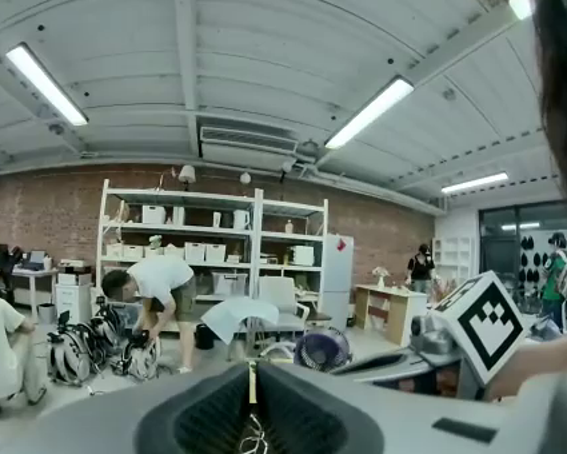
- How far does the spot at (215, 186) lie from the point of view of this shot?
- It's 305cm away.
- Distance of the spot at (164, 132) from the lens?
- I'd estimate 253cm.
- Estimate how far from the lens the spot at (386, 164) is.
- The spot at (386, 164) sits about 347cm away.
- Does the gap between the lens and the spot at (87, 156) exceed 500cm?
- No
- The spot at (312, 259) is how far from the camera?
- 276cm.
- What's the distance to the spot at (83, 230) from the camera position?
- The camera is 221cm from the spot at (83, 230).
